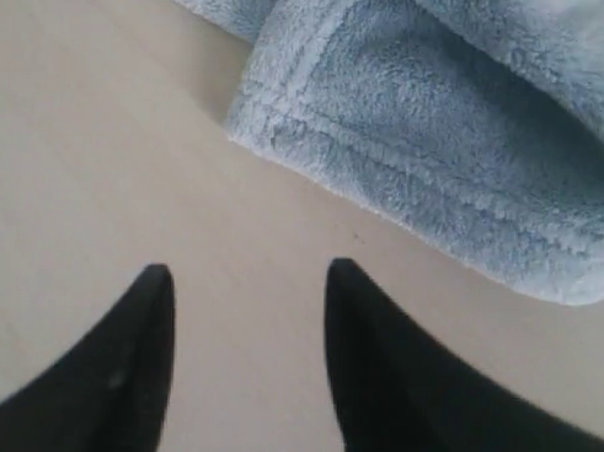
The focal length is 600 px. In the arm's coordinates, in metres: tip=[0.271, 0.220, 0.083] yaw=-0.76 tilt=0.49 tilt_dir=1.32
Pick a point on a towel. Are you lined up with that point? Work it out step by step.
Towel: pixel (443, 28)
Spot straight below the gripper: (305, 260)
Gap right in the picture ≈ 0.042 m
Gap up in the picture ≈ 0.073 m
Picture right, in the arm's axes = (cos(yaw), sin(yaw)) = (cos(-0.76), sin(-0.76)) = (0.725, -0.689)
Picture up, in the arm's axes = (-sin(yaw), cos(yaw)) = (0.689, 0.725)
Move = gap right * picture right + gap up * picture up = 0.042 * (0.725, -0.689) + 0.073 * (0.689, 0.725) = (0.081, 0.024) m
Target = tip + move = (0.271, 0.220) + (0.081, 0.024) = (0.352, 0.244) m
Distance to move = sqrt(0.081^2 + 0.024^2) = 0.084 m
Lined up (within 0.02 m)? 0.084 >= 0.02, so no
